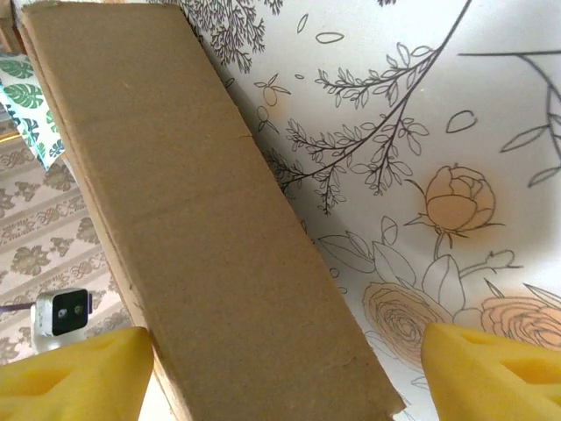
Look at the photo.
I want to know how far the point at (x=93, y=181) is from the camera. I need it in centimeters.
9.4 cm
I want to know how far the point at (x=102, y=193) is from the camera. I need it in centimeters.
9.3 cm
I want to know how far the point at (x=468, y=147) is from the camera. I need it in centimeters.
7.4 cm
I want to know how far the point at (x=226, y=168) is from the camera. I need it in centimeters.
10.9 cm
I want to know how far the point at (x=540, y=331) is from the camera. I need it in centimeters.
8.1 cm
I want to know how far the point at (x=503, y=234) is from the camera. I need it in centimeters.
7.7 cm
